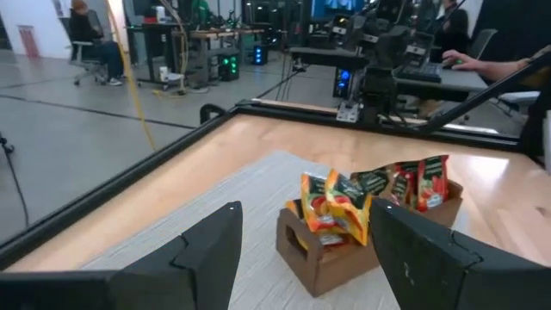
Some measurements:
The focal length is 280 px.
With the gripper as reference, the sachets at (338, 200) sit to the right.
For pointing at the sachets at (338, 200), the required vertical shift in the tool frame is down.
